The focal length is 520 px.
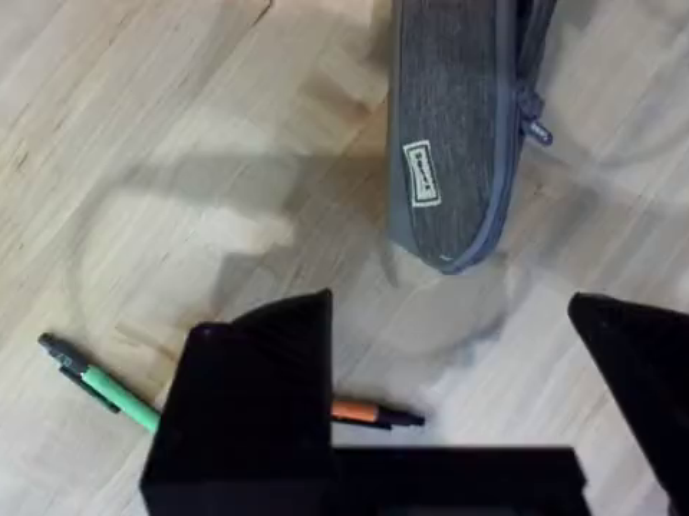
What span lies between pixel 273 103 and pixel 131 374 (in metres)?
0.19

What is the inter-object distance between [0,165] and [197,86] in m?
0.12

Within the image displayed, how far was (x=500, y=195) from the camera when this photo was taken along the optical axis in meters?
0.27

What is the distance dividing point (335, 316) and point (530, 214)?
150mm

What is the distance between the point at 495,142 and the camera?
259mm

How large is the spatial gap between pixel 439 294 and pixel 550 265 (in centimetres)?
8.1

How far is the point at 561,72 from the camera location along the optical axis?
1.172 ft

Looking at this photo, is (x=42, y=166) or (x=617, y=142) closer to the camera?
(x=42, y=166)

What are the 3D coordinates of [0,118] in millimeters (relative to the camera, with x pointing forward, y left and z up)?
(303, 201, 82)

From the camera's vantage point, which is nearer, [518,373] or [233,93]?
[233,93]

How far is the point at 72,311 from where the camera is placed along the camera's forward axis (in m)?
0.31

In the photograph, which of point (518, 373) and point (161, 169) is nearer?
point (161, 169)

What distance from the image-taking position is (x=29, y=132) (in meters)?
0.30

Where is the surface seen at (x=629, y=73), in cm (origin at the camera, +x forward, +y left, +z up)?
(36.5, -19.6, 12.7)

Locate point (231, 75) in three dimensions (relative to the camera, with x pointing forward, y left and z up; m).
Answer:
(0.323, 0.070, 0.113)

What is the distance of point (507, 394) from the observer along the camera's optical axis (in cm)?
36.0

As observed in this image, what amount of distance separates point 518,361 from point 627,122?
18.2 centimetres

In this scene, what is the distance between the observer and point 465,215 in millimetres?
280

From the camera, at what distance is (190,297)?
32.4 cm

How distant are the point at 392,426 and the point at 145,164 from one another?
0.756 ft

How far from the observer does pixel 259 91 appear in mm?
326
